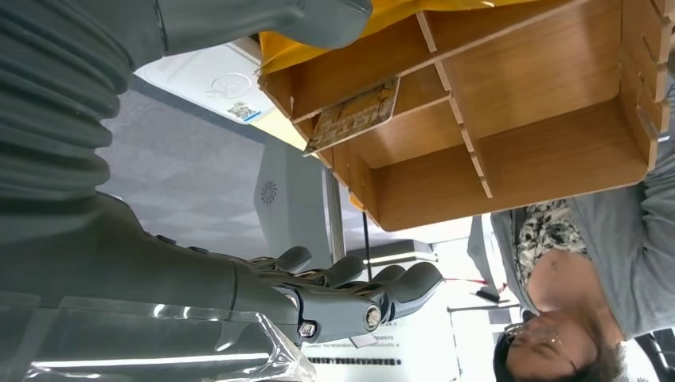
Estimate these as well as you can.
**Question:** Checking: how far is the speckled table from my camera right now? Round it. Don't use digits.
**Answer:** Not found

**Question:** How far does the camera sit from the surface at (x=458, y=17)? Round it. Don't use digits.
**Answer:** Eighteen centimetres

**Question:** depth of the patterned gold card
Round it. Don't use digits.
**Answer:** Nineteen centimetres

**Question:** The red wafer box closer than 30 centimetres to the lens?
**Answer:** Not in the image

